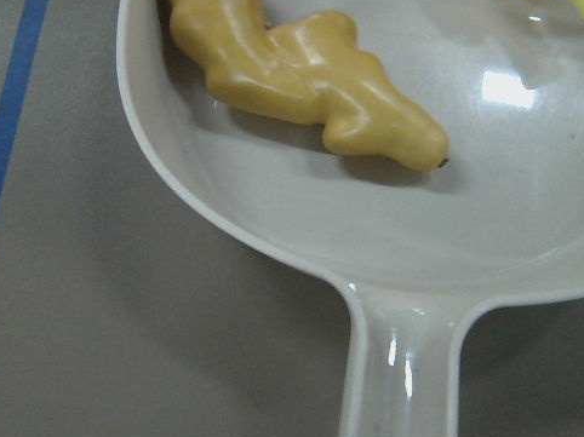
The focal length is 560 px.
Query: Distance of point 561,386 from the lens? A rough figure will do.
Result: About 216 millimetres
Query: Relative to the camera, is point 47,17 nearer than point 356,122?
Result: No
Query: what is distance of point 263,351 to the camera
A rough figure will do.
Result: About 219 millimetres
